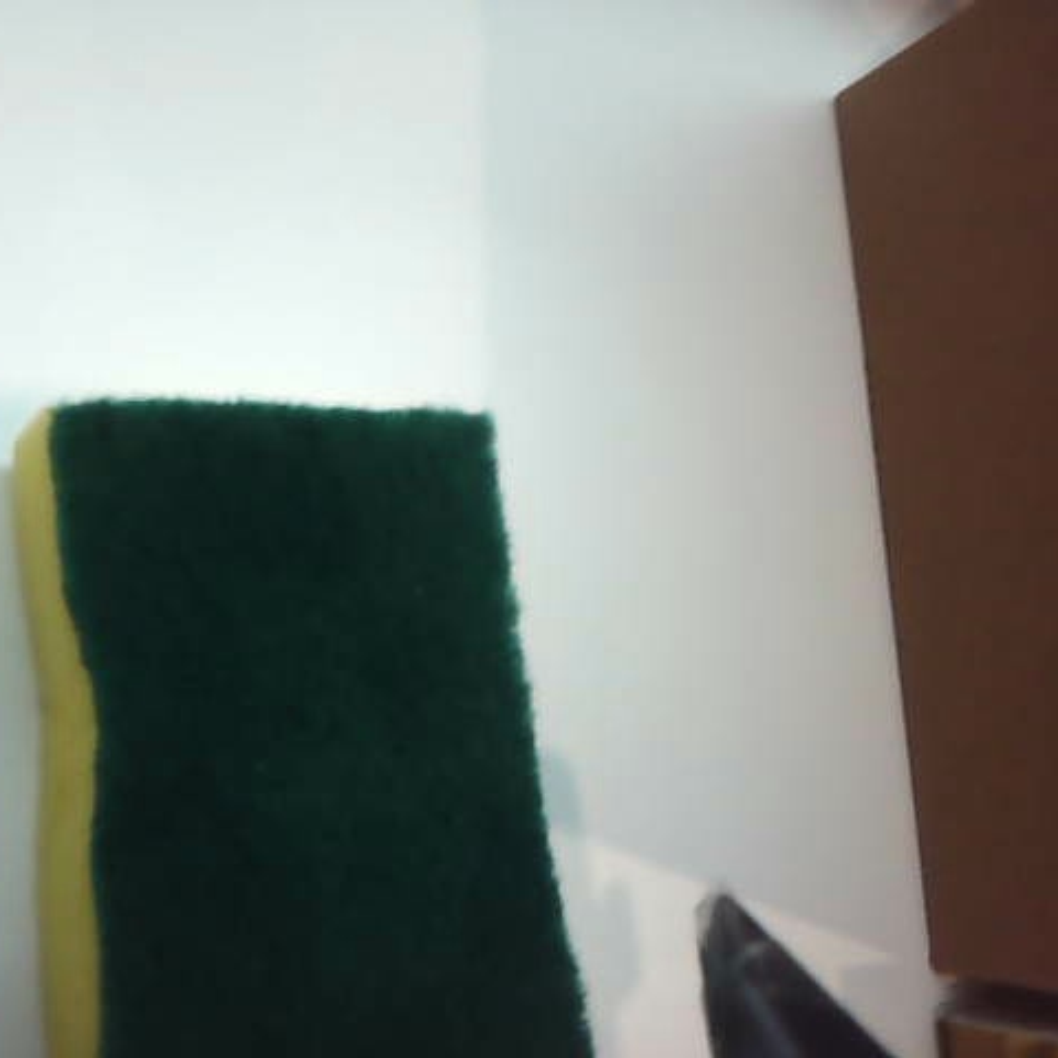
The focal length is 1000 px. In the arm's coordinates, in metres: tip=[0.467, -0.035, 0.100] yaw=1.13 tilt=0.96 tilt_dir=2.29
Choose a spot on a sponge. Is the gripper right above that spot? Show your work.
Sponge: at (296, 849)
Going straight down, the gripper lands at: (205, 921)
Error right in the picture ≈ 0.011 m
Error up in the picture ≈ 0.009 m
Picture right, in the arm's axes = (cos(yaw), sin(yaw)) = (cos(1.13), sin(1.13)) = (0.427, 0.904)
Picture up, in the arm's axes = (-sin(yaw), cos(yaw)) = (-0.904, 0.427)
Move = error right × picture right + error up × picture up = 0.011 × (0.427, 0.904) + 0.009 × (-0.904, 0.427) = (-0.003, 0.014) m
New position = tip + move = (0.467, -0.035) + (-0.003, 0.014) = (0.464, -0.021) m
Distance to move = √((-0.003)² + 0.014²) = 0.014 m
Lined up (within 0.02 m)? 0.014 < 0.02, so yes
